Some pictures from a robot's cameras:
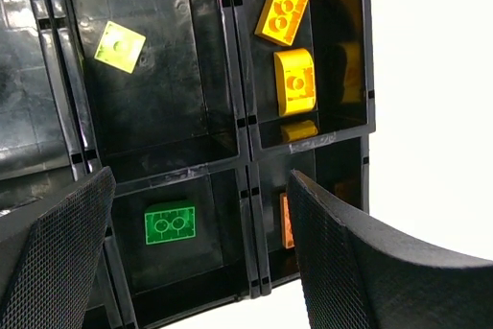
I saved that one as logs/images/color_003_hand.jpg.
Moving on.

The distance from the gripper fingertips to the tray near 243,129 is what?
Distance is 14.5 cm.
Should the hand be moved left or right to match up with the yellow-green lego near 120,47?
Should be left.
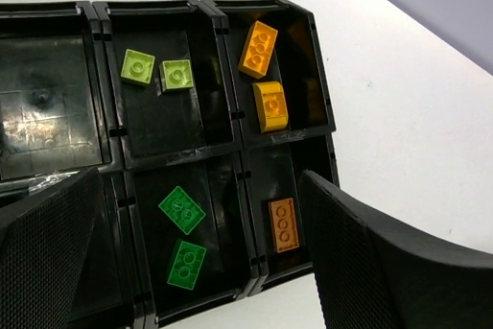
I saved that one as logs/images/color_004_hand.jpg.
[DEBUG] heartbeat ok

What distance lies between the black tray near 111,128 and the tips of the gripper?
Estimated at 20.6 cm.
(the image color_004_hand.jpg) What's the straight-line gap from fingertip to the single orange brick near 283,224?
About 35.3 cm from the single orange brick near 283,224.
